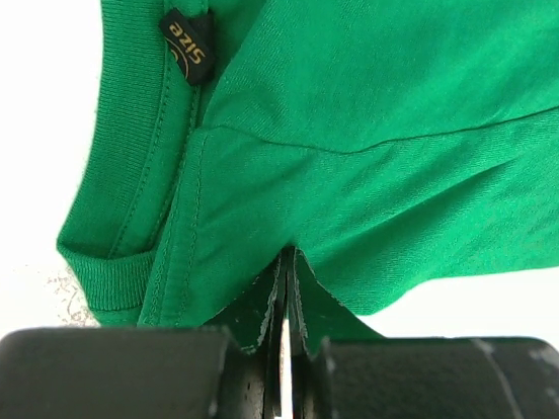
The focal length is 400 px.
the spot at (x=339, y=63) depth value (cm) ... 12.0
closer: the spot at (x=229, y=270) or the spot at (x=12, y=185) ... spot at (x=12, y=185)
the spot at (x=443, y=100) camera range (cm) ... 13.9
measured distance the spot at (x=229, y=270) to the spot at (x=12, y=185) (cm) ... 6.7
